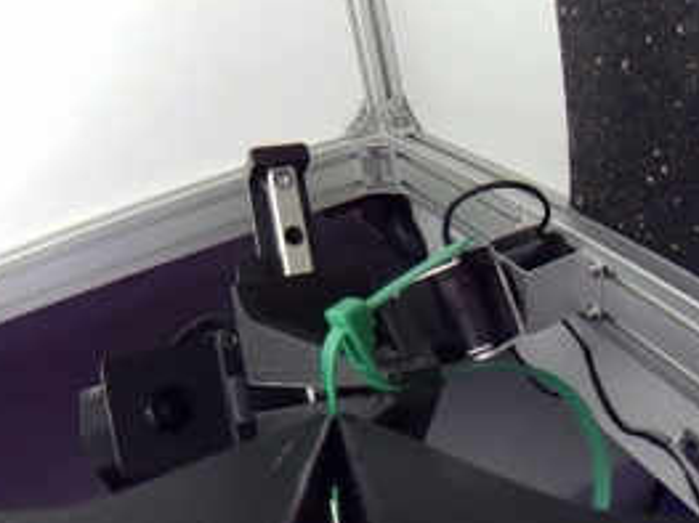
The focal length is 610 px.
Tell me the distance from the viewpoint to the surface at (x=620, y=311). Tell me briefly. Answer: Measured from the camera, the surface at (x=620, y=311) is 16.8 inches away.
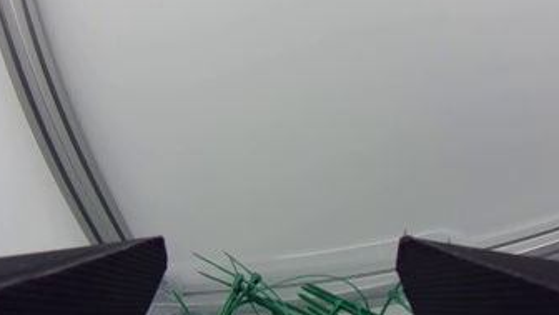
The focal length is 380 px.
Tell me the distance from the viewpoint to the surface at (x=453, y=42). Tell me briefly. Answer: Measured from the camera, the surface at (x=453, y=42) is 13.1 inches away.
